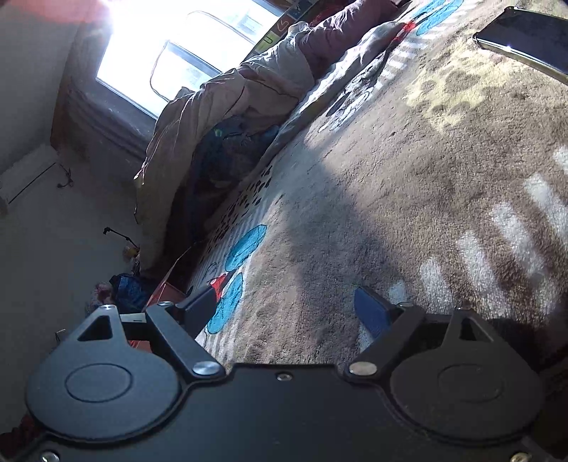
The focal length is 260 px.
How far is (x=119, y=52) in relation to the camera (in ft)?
5.104

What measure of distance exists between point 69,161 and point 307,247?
9.725ft

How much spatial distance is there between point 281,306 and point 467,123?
0.210 metres

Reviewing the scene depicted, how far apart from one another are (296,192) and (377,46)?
1.198ft

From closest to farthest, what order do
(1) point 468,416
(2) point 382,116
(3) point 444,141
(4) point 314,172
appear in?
(1) point 468,416, (3) point 444,141, (2) point 382,116, (4) point 314,172

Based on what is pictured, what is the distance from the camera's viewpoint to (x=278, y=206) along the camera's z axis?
38.3 cm

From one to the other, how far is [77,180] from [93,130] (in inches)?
20.86

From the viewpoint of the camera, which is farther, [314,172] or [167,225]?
[167,225]

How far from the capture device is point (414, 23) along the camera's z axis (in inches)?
13.68

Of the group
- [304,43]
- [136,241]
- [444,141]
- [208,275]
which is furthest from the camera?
[136,241]

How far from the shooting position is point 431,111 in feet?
0.589

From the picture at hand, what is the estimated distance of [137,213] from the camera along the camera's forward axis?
1004 mm

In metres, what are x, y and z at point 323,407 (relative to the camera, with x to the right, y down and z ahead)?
(0.008, 0.036, 0.045)

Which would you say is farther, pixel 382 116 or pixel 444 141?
pixel 382 116

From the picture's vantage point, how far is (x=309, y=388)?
5.1 cm

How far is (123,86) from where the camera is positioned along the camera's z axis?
1.781m

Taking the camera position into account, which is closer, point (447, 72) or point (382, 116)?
point (447, 72)

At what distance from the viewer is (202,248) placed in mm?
791

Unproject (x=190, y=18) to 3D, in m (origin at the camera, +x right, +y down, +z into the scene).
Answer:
(-0.705, -1.574, 1.408)

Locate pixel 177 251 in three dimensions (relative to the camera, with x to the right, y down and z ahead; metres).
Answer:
(-0.417, 0.085, 0.962)

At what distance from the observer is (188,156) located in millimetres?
755

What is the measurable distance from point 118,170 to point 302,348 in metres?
2.693

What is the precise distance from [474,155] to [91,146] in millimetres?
2900
